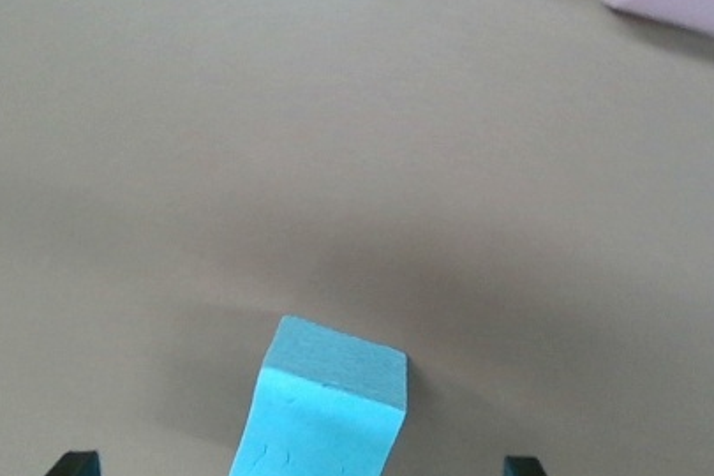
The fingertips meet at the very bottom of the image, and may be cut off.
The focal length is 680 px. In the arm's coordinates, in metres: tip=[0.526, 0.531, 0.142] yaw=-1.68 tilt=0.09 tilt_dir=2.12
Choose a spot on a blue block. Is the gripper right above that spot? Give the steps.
Blue block: pixel (332, 388)
Spot straight below the gripper: (350, 297)
Gap right in the picture ≈ -0.004 m
Gap up in the picture ≈ -0.020 m
Picture right, in the arm's axes = (cos(yaw), sin(yaw)) = (cos(-1.68), sin(-1.68)) = (-0.109, -0.994)
Picture up, in the arm's axes = (-sin(yaw), cos(yaw)) = (0.994, -0.109)
Move = gap right × picture right + gap up × picture up = -0.004 × (-0.109, -0.994) + (-0.020) × (0.994, -0.109) = (-0.019, 0.006) m
Goal = tip + move = (0.526, 0.531) + (-0.019, 0.006) = (0.507, 0.537) m
Distance to move = √((-0.019)² + 0.006²) = 0.01992 m
Lined up (within 0.02 m)? 0.01992 < 0.02, so yes
